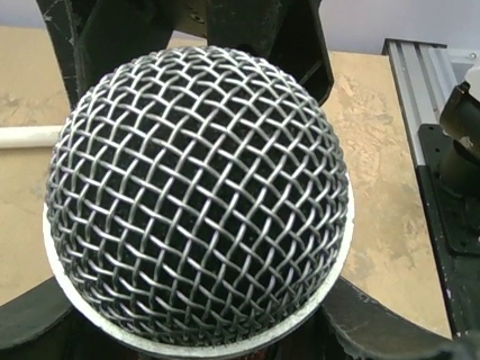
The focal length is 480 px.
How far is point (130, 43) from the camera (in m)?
0.180
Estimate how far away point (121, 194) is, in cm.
6.8
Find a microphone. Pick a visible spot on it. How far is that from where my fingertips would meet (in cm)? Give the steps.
Where the fingertips would meet: at (212, 235), depth ≈ 14.8 cm
Microphone: at (200, 207), depth ≈ 6.6 cm
Forward = object depth - fingertip depth = 6.6 - 14.8 = -8.2 cm
Right of the fingertips ≈ 0.3 cm
Down from the fingertips ≈ -1.7 cm
Distance = sqrt(forward^2 + right^2 + down^2) = sqrt((-8.2)^2 + 0.3^2 + (-1.7)^2) = 8.4 cm
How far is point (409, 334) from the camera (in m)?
0.070
